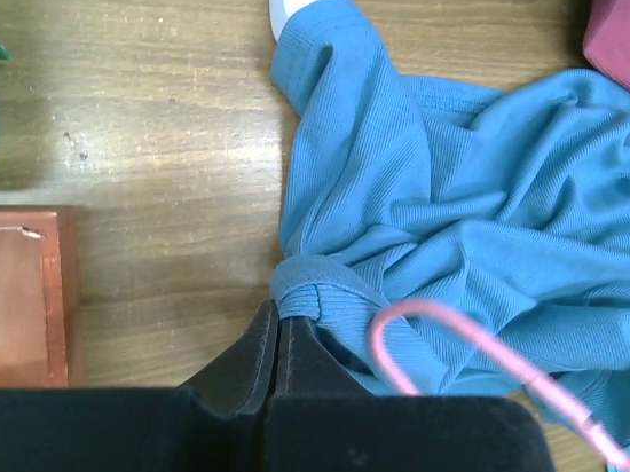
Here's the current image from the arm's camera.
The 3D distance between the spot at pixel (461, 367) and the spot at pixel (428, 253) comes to 0.060 m.
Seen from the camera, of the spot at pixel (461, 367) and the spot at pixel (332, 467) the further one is the spot at pixel (461, 367).
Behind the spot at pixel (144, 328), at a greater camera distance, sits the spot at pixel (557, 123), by 0.051 m.
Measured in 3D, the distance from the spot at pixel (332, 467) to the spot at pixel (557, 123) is 0.290 m.
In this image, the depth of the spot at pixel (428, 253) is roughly 0.235 m.
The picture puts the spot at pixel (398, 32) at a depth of 0.254 m.
